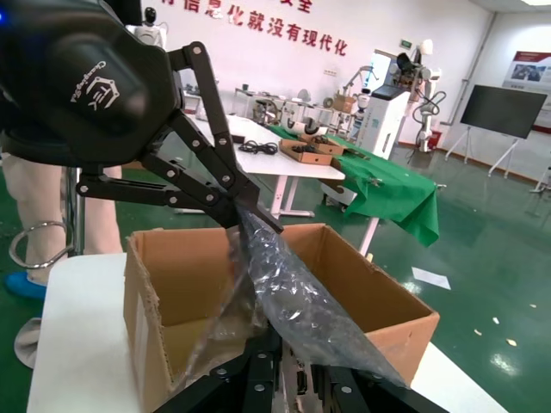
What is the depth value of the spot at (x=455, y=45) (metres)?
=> 6.773 m.
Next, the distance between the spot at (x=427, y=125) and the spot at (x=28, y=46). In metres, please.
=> 3.266 m.
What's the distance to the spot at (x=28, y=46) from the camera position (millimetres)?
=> 164 mm.
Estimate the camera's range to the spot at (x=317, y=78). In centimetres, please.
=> 638.6 cm.
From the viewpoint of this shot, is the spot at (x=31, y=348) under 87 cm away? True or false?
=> False.
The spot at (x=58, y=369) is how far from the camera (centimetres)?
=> 41.9 cm.
